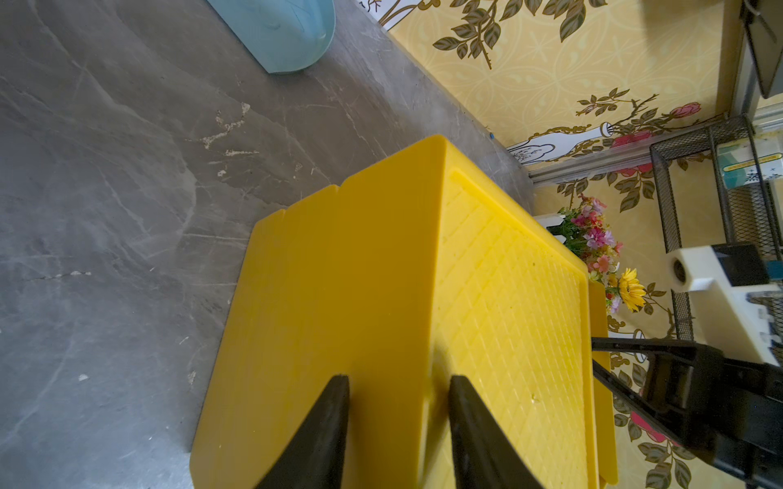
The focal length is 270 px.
<question>What's the distance to the blue dustpan located at column 284, row 31 from the camera position (millimeters)? Roughly is fine. Format: JSON</question>
<answer>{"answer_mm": 293}</answer>
<question>which way to nudge the arm for the blue dustpan located at column 284, row 31, left or right
Format: JSON</question>
<answer>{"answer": "left"}</answer>
<question>Quick one: in the hand's frame, is the blue dustpan located at column 284, row 31 up or down from the tool line, and how far (millimeters)? Roughly is fine. Format: JSON Positive means down.</question>
<answer>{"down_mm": -141}</answer>
